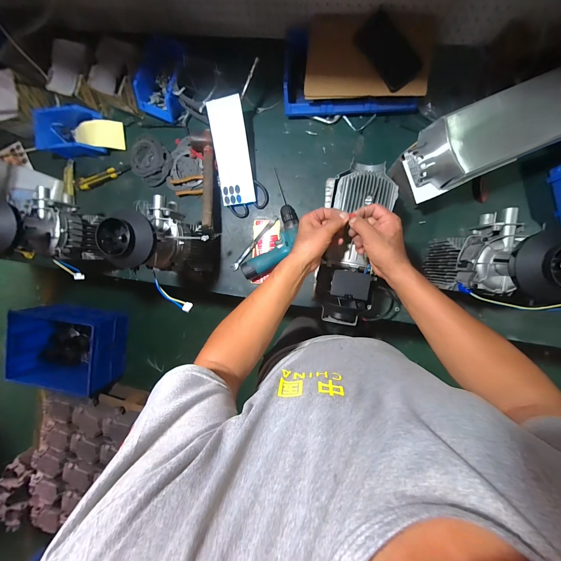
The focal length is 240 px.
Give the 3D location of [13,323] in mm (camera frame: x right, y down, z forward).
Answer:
(-1543, 248, 1396)

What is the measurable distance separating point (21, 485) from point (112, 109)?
232.2 centimetres

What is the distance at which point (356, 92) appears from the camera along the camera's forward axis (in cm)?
61.2

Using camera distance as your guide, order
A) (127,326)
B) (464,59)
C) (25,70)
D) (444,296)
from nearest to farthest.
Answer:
(444,296), (464,59), (25,70), (127,326)

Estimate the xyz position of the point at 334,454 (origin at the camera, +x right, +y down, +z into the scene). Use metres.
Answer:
(0.039, 0.125, 0.174)

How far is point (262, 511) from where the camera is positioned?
150 mm

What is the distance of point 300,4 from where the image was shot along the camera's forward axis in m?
0.59

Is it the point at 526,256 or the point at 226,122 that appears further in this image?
the point at 226,122

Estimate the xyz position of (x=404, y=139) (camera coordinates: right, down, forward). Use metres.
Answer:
(0.341, -0.387, 0.663)

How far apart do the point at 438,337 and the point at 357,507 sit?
11.90 inches

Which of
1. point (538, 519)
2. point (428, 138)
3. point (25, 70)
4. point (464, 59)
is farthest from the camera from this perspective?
point (25, 70)

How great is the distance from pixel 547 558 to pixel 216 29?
40.48 inches

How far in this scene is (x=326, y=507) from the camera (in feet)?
0.48

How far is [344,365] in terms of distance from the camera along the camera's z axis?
0.30m

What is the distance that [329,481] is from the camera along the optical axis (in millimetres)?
156

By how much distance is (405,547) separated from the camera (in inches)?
5.24

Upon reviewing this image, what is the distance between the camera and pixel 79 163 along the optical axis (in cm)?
78.1

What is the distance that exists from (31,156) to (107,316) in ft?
2.94

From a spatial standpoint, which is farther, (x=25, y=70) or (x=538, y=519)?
(x=25, y=70)

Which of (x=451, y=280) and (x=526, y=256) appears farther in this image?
(x=451, y=280)

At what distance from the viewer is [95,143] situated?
749 millimetres

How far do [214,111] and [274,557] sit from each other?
2.671 feet

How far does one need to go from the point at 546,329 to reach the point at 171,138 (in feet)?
3.93
